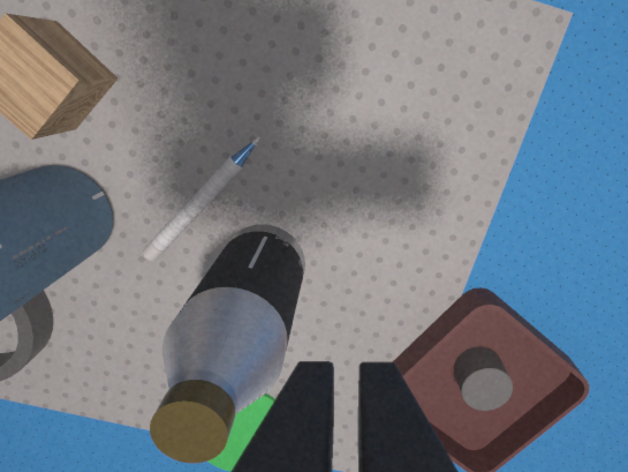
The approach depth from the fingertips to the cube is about 0.193 m.
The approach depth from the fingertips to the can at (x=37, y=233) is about 0.160 m.
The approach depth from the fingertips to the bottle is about 0.105 m.
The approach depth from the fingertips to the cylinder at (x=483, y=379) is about 0.206 m.
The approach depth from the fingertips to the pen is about 0.227 m.
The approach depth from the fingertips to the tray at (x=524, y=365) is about 0.234 m.
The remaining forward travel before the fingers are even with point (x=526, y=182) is 0.237 m.
